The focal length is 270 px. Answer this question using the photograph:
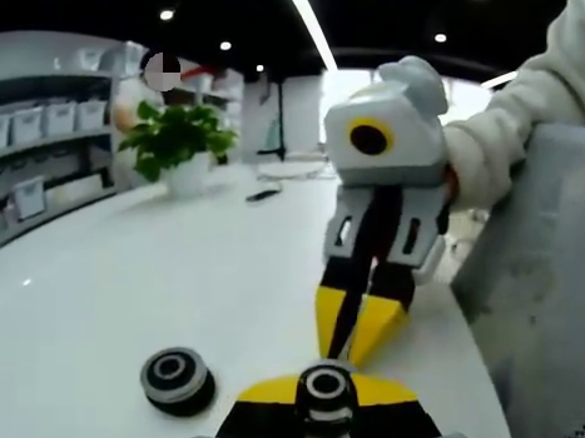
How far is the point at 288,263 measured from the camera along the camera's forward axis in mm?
293

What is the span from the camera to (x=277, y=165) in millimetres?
1582

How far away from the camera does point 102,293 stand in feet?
0.773

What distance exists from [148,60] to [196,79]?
762mm

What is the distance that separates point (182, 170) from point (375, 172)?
67.9 centimetres

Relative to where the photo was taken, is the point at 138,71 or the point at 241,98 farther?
the point at 241,98

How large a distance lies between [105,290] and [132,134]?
1.915 ft

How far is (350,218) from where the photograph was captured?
184mm

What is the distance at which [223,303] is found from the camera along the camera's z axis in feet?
0.724

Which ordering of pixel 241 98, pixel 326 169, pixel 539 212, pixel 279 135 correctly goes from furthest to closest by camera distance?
pixel 241 98 → pixel 279 135 → pixel 326 169 → pixel 539 212

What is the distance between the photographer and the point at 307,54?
4.373 m

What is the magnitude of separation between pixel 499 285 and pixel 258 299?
219 millimetres

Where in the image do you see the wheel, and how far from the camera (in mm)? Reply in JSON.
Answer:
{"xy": [326, 388], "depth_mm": 108}

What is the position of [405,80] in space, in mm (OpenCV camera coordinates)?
(66, -88, 139)

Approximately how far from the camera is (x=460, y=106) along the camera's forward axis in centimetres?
418.8

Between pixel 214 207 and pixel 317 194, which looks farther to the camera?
pixel 317 194

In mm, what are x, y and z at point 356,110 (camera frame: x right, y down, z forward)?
(35, -63, 142)

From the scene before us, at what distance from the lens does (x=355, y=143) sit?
0.155 m
